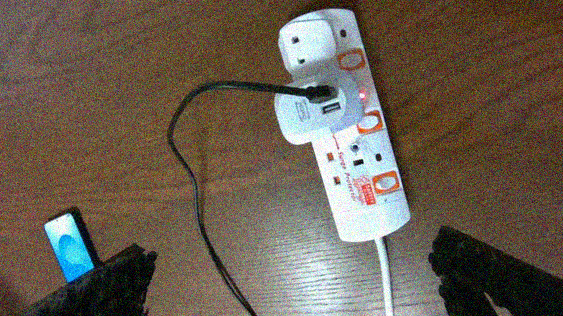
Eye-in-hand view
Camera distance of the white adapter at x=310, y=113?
0.221m.

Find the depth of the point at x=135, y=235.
0.374m.

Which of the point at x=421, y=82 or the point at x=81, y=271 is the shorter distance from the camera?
The point at x=421, y=82.

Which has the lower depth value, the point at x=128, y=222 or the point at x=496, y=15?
The point at x=496, y=15.

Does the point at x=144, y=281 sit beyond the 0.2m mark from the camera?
No.

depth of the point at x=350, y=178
0.252m.

